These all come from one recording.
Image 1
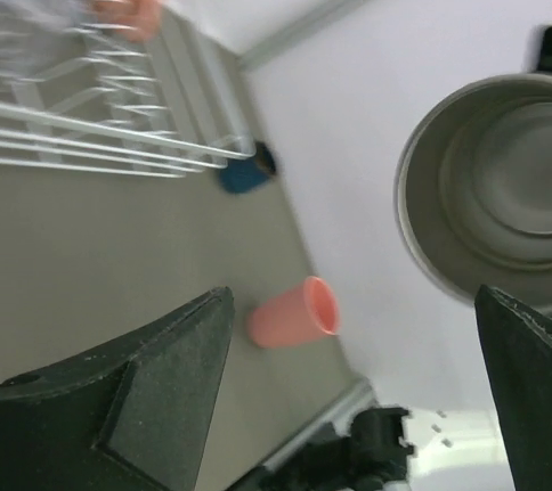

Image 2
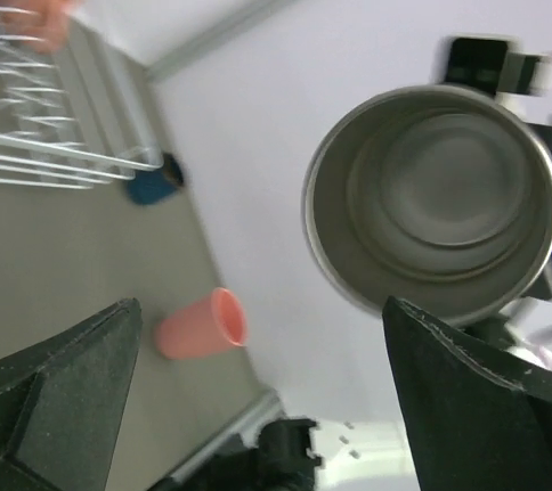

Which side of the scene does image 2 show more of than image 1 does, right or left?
right
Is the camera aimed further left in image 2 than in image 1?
no
